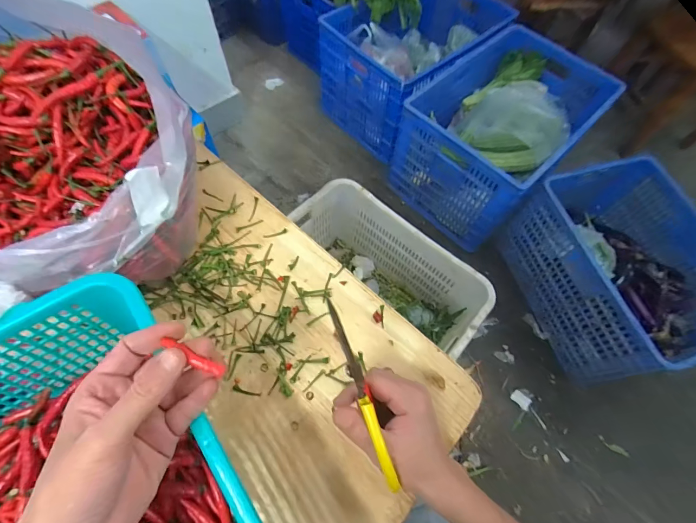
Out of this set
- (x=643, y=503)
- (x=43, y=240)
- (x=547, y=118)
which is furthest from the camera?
(x=547, y=118)

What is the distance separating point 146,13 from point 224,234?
3.418 feet

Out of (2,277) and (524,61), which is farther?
(524,61)

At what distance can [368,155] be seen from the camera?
5.133 ft

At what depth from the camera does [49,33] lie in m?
0.429

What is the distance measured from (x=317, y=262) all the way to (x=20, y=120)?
38.4 centimetres

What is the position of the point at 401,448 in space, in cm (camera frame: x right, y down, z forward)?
(4.8, 16.7, 30.9)

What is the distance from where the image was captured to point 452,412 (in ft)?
1.283

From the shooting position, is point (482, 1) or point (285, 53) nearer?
point (482, 1)

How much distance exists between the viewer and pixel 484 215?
119.0cm

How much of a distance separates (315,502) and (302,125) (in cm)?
158.6

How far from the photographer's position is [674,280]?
44.00 inches

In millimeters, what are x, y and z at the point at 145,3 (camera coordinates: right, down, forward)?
(-613, -781, 1053)

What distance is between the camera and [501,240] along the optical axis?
1.344m

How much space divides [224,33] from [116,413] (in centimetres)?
206.2

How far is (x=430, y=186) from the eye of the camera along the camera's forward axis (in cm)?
129.2

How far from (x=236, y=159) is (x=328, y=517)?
1.424m

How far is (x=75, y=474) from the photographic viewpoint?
0.199 metres

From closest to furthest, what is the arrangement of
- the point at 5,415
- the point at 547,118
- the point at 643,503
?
the point at 5,415 < the point at 643,503 < the point at 547,118

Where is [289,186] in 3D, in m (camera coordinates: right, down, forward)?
(-0.242, -0.307, 1.433)

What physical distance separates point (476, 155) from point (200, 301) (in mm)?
898

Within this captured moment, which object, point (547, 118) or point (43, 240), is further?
point (547, 118)

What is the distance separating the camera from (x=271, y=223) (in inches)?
19.15
